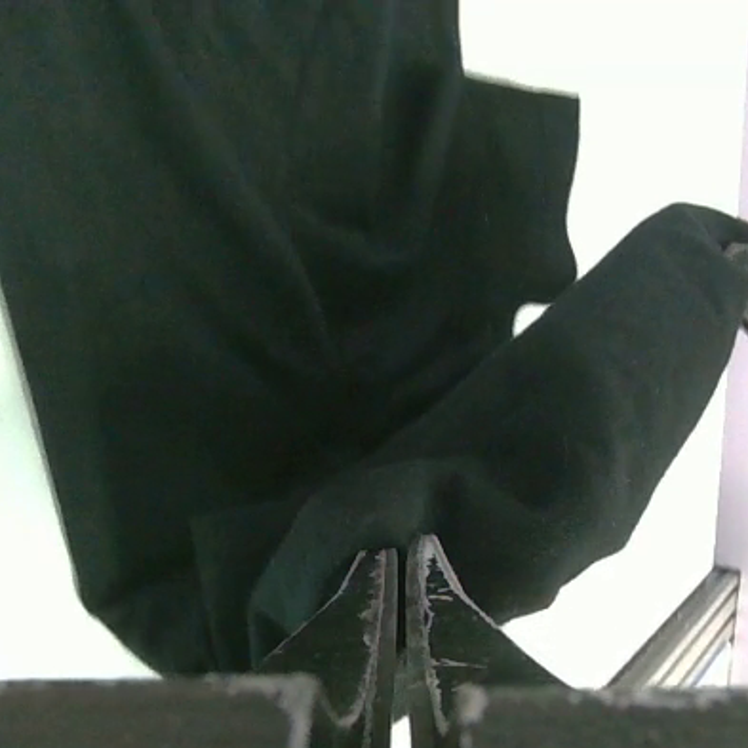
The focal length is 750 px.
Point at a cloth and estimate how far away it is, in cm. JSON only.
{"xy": [275, 229], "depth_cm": 22.7}
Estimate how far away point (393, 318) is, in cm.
27.5
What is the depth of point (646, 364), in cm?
19.9
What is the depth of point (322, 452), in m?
0.26
